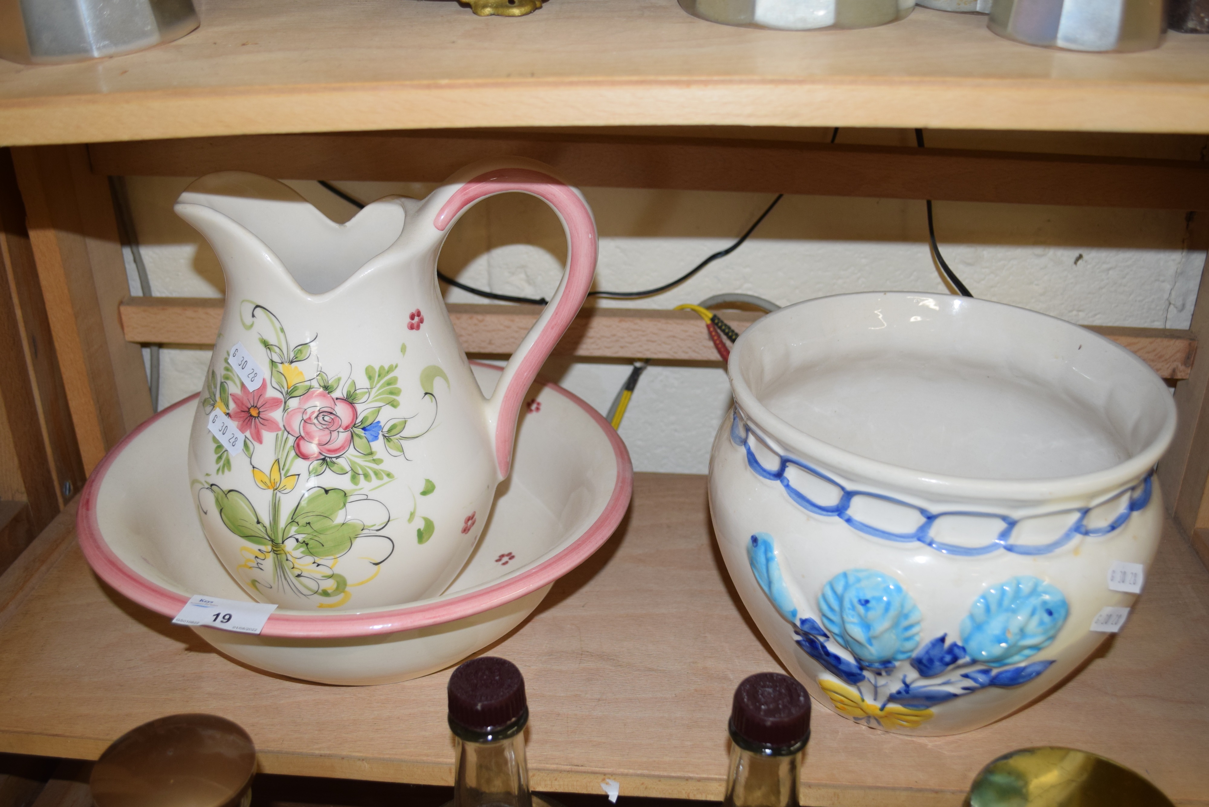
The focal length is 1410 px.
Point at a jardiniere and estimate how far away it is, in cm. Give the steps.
Location: (935, 500)
Endpoints: (710, 482), (1160, 518)
Size in pixels = sqrt((1160 - 710)^2 + (518 - 482)^2) = 451 px
True size: about 23.2 cm
Distance from the camera = focal length * true size / size in pixels = 1410 * 23.2 / 451 = 72.5 cm
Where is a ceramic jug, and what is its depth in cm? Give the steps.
Location: (353, 388)
Endpoints: (310, 606), (397, 196)
Size in pixels = sqrt((397 - 310)^2 + (606 - 196)^2) = 419 px
True size: about 23.0 cm
Distance from the camera = focal length * true size / size in pixels = 1410 * 23.0 / 419 = 77.4 cm
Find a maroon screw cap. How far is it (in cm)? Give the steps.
Location: (772, 710)
Endpoints: (735, 698), (809, 722)
Size in pixels = sqrt((809 - 735)^2 + (722 - 698)^2) = 78 px
True size: about 3.6 cm
Distance from the camera = focal length * true size / size in pixels = 1410 * 3.6 / 78 = 65.1 cm
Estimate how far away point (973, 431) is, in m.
0.861
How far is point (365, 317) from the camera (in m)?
0.754
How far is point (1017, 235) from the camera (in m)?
0.990
